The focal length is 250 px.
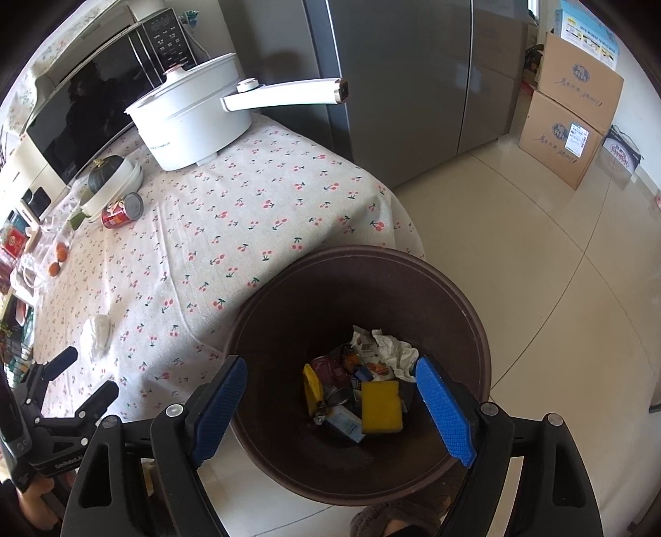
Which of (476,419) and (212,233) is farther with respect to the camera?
(212,233)

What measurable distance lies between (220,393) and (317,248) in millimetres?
205

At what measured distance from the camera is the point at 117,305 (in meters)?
0.255

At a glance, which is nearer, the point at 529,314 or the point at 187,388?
the point at 187,388

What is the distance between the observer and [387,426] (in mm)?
341

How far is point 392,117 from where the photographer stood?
0.438 meters

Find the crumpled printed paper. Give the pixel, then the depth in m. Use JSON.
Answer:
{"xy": [386, 347], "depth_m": 0.374}

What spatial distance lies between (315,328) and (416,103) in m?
0.524

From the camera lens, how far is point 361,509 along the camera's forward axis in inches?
14.20

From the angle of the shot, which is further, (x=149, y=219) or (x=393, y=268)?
(x=149, y=219)

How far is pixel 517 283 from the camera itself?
0.510 metres

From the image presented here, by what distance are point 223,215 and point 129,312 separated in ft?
0.578

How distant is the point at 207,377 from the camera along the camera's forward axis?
27.8 centimetres

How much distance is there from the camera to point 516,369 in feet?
1.412

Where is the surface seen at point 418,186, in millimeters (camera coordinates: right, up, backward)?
(254, 307, -677)

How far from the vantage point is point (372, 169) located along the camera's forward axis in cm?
52.9

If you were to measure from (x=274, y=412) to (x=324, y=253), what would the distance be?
205mm

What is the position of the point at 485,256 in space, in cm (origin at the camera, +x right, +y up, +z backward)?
(38.5, 8.6, -55.4)
